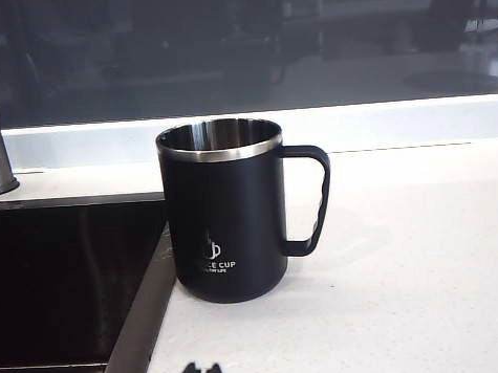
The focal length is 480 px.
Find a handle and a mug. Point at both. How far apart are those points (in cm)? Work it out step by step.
Handle: pixel (325, 196), depth: about 31.6 cm
Mug: pixel (221, 212), depth: about 29.4 cm
Gap across the image: about 6.8 cm
Depth gap = 31.6 - 29.4 = 2.2 cm
Straight-line distance = sqrt(gap across the image^2 + depth gap^2) = sqrt(6.8^2 + 2.2^2) = 7.1 cm
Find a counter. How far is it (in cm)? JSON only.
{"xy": [433, 295], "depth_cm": 31.7}
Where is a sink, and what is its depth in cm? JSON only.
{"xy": [15, 284], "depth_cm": 52.6}
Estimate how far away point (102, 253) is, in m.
0.51
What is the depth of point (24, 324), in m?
0.54
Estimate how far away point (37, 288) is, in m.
0.53
